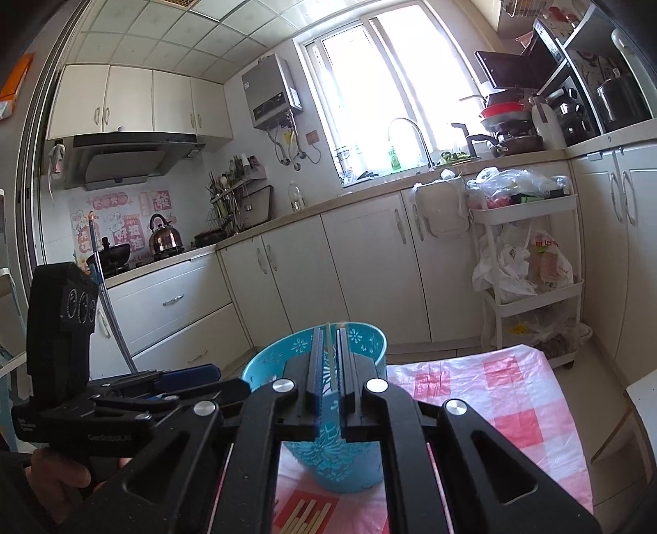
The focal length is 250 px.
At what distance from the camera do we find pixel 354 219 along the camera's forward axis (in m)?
1.06

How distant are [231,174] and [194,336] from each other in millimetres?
1270

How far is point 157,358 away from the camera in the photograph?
1013 millimetres

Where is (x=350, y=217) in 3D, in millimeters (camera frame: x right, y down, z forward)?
(86, -252, 1069)

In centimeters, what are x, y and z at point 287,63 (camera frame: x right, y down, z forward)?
(-33.5, -165.5, 144.0)

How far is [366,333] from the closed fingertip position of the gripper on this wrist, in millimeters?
114

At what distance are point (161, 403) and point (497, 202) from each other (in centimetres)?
80.1

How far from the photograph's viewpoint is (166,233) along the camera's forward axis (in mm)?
1398

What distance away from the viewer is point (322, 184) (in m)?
1.65

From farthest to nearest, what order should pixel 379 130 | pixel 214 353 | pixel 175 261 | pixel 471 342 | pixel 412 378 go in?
pixel 379 130 → pixel 214 353 → pixel 175 261 → pixel 471 342 → pixel 412 378

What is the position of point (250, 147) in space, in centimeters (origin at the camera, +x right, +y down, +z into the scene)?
(-63.9, -102.9, 178.0)

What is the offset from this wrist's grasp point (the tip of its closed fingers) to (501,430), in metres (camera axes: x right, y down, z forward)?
(0.197, 0.143, 0.071)

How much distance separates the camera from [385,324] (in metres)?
1.15

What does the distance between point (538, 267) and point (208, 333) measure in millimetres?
1629

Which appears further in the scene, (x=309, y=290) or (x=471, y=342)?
(x=309, y=290)

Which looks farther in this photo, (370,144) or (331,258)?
(370,144)

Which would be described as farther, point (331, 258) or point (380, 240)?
point (331, 258)

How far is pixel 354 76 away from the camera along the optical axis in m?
1.41

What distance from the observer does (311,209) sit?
44.77 inches

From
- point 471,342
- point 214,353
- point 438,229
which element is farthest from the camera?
point 214,353

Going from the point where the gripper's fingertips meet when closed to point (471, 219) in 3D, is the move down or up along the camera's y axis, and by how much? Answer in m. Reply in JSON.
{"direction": "up", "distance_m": 0.224}

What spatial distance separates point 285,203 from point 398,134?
940mm

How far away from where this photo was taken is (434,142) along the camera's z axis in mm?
1346

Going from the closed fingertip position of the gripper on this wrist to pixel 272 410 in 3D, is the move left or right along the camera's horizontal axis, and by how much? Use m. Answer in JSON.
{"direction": "left", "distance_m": 0.019}

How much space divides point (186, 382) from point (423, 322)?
40.98 inches

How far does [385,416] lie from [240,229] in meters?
1.89

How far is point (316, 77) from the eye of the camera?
1.49 meters
